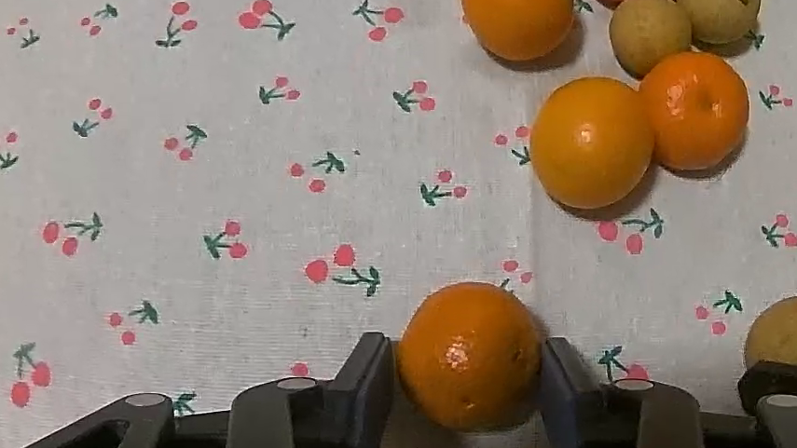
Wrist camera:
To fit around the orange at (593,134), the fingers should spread three centimetres.
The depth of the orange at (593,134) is seventeen centimetres.
